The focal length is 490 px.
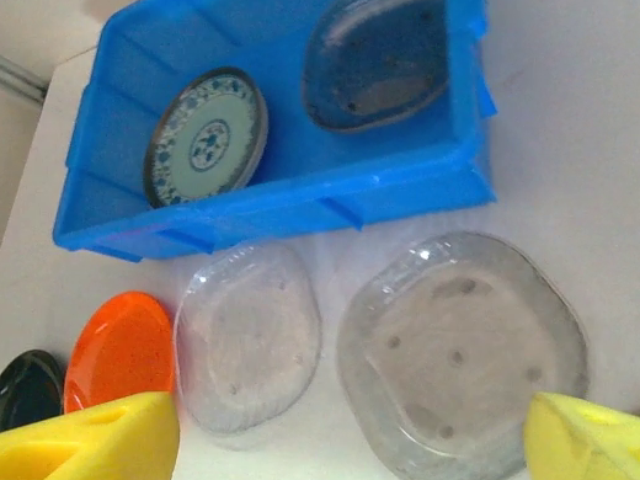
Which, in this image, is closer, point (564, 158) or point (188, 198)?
point (564, 158)

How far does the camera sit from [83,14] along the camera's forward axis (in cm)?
65.3

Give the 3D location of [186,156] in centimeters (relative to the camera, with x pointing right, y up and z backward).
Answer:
(-12.8, 8.0, -47.3)

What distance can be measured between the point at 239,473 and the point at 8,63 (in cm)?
73.4

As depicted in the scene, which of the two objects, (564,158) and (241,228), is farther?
(241,228)

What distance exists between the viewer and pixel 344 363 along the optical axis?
33.8 centimetres

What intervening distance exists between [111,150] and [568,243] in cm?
40.1

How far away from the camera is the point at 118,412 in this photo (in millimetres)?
83

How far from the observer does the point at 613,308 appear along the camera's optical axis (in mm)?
259

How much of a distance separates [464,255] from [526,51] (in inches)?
6.14

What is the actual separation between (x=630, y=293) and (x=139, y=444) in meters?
0.27

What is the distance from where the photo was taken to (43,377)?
50.9 cm

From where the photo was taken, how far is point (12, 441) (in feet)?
0.24

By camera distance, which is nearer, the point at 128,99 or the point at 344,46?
the point at 344,46

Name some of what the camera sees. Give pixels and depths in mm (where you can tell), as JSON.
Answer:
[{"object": "smoky plate", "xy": [460, 356], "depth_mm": 297}, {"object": "black plate", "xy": [21, 393], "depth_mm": 524}, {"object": "orange plate", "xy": [120, 350], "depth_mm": 466}, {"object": "clear plate", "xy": [246, 337]}]

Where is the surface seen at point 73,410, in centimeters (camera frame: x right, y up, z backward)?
(-23.2, -16.1, -46.2)

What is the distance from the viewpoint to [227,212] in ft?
1.04

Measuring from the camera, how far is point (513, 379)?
27.6 centimetres
